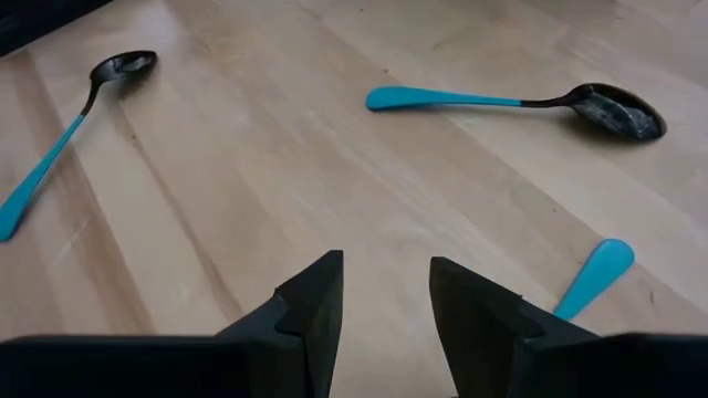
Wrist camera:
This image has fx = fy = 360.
> How far must the end effector travel sideways and vertically to aim directly at the spoon located at (131, 64)?
Left: 21.1 centimetres; up: 5.9 centimetres.
> how far do the fingers have to go forward to get to the light-blue handle located at (13, 208)
14.6 centimetres.
